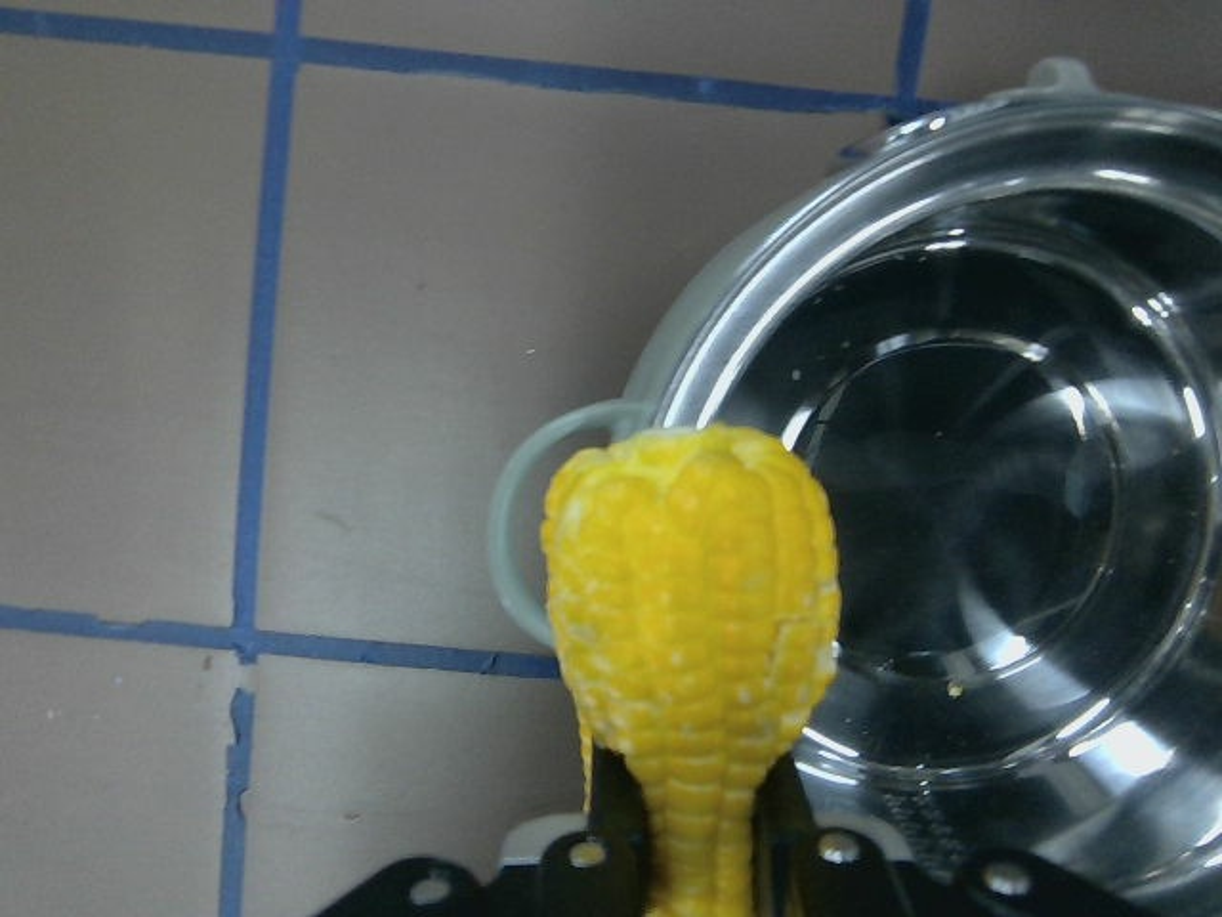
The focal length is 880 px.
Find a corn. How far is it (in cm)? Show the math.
Position in the image: (694, 597)
Opposite edges: (568, 684), (832, 662)
Apparent size = √((832 - 568)² + (684 - 662)²) = 265 px
Actual size ≈ 4.3 cm
Depth = focal length · actual size / apparent size = 880 · 4.3 / 265 = 14.3 cm
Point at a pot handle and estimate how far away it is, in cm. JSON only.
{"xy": [617, 415], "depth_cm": 25.1}
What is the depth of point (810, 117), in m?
0.351
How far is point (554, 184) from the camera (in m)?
0.353
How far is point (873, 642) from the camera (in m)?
0.346
